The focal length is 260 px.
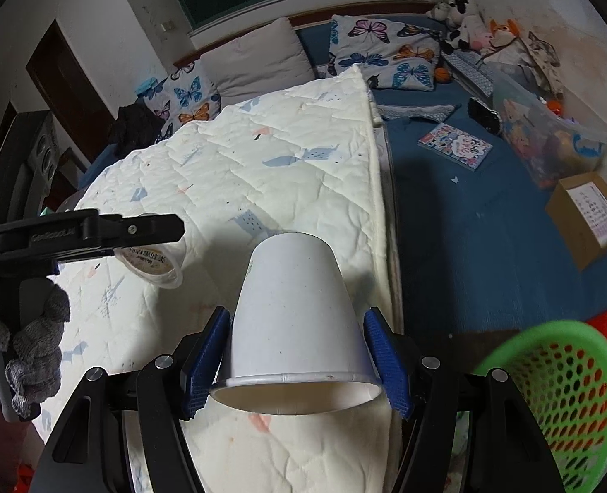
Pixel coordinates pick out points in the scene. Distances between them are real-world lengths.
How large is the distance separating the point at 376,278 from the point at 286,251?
0.283 feet

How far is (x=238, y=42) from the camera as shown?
1.07 metres

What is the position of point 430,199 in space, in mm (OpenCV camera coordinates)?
(319, -116, 575)

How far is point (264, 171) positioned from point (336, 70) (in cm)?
118.2

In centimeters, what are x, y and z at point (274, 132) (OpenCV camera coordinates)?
(-4.2, -16.4, 34.2)

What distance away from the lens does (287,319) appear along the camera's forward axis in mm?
89

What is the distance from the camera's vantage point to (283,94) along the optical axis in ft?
1.30

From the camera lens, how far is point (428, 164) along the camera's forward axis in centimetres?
64.0

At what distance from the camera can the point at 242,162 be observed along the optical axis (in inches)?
12.64

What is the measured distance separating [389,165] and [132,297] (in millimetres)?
691

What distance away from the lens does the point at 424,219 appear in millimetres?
552

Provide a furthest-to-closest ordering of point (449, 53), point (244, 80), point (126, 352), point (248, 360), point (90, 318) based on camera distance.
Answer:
point (244, 80) > point (449, 53) > point (90, 318) > point (126, 352) > point (248, 360)

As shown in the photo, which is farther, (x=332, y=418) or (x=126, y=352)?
(x=126, y=352)

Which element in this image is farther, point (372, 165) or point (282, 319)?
point (372, 165)

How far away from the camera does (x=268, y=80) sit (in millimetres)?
1174

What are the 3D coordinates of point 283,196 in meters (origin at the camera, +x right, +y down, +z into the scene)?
(-0.020, -0.051, 0.257)

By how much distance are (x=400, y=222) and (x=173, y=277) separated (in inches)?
20.26

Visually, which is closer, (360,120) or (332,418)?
(332,418)

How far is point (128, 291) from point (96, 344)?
0.279 feet

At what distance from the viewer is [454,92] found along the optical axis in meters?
0.85

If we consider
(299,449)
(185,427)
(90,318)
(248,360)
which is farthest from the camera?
(90,318)

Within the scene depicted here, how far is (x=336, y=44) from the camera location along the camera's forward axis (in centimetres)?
101.9
